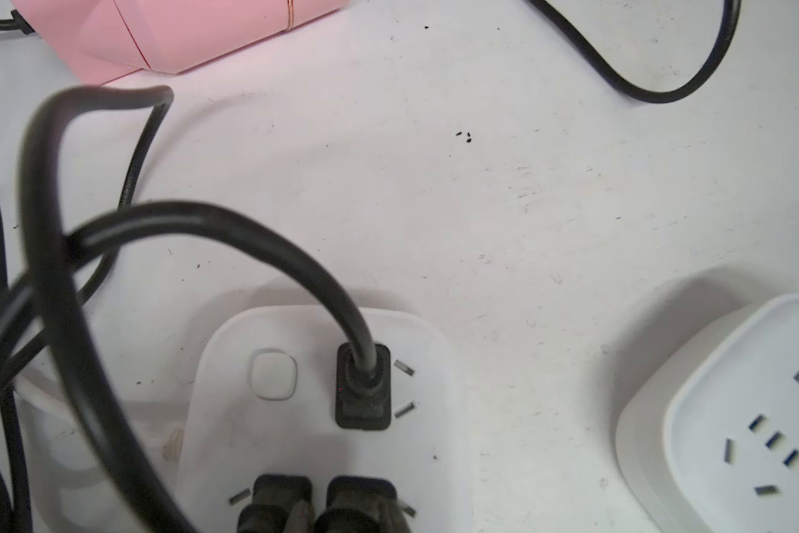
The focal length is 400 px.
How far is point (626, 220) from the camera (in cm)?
18.7
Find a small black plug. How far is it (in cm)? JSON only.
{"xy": [364, 410], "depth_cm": 12.9}
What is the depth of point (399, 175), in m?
0.200
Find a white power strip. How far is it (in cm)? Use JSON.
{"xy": [773, 413], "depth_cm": 13.0}
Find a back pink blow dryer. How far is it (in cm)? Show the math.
Position in the image: (128, 9)
Edges: (22, 16), (319, 16)
Span in the image = 319 - 22 = 297 px
Real span: about 14.0 cm
Distance = focal length * real span / span in the image = 400 * 14.0 / 297 = 18.9 cm
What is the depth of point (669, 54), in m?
0.220
